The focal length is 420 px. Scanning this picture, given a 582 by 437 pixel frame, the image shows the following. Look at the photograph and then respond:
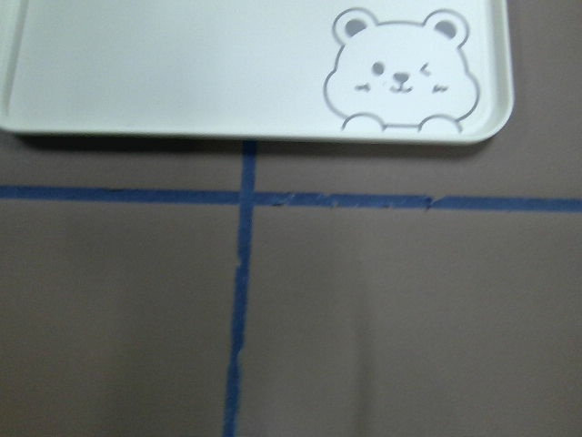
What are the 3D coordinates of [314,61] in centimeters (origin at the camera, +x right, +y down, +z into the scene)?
(1.7, -11.7, 31.5)

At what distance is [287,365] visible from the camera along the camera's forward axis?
0.274 meters

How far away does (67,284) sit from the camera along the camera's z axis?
0.286m

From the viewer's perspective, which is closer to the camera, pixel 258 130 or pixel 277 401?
pixel 277 401

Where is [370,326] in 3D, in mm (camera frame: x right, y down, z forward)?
(52, 72, 278)

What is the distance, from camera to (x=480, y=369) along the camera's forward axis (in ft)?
0.892

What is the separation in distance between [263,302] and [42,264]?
0.154m

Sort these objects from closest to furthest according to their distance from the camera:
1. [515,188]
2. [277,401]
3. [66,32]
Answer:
1. [277,401]
2. [515,188]
3. [66,32]

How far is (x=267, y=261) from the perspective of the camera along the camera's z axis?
0.287 m

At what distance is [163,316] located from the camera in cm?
28.1

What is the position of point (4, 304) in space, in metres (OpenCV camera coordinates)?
(-0.195, 0.059, 0.283)

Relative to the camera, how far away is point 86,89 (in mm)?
313

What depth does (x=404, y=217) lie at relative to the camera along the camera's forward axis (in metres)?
0.292

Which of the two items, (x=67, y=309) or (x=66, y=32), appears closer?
(x=67, y=309)

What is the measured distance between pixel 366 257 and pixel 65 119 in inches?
9.42

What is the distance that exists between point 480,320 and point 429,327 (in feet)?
0.112

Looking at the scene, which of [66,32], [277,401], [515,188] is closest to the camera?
[277,401]

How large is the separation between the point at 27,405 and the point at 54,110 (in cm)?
20.4

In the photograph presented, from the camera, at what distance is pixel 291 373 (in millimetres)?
273

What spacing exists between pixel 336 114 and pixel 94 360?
0.236m

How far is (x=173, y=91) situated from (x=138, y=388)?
0.208 metres

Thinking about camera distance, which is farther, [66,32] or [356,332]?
[66,32]

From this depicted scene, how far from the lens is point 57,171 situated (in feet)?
0.989
